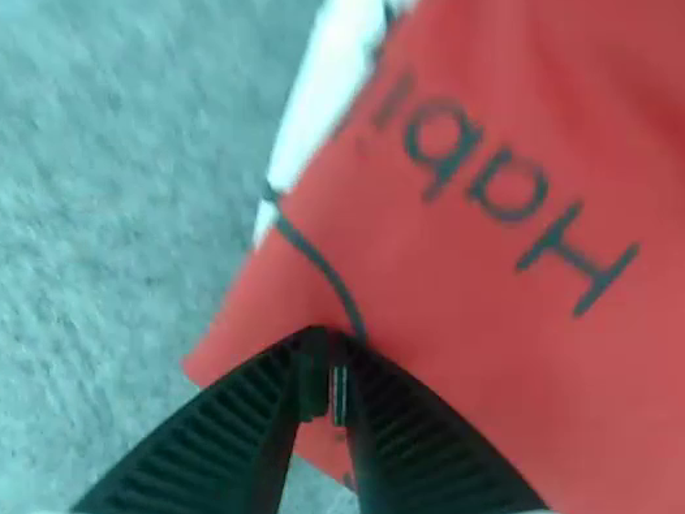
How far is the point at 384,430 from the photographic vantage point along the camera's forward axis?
0.339ft

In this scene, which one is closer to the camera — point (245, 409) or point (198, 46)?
point (245, 409)

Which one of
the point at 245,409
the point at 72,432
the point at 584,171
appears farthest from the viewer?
the point at 72,432

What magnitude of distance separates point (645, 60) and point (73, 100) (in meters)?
0.130

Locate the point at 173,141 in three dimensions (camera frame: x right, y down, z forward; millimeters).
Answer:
(-42, -29, 148)

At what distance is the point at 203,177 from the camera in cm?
15.2

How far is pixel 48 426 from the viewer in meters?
0.214

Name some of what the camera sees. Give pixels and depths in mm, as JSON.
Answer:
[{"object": "red cloth shirt", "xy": [616, 94], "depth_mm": 125}]

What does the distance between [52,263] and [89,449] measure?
3.21 inches

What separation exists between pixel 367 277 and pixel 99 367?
10.4 cm

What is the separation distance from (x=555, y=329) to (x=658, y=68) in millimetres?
62

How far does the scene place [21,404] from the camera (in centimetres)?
20.9

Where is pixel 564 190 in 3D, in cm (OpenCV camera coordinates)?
(5.0, -1.5, 13.3)

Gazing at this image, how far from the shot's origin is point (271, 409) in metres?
0.106

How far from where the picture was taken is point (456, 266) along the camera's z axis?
14.2 cm

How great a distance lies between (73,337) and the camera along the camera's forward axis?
18.8 centimetres

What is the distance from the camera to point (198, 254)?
0.165m
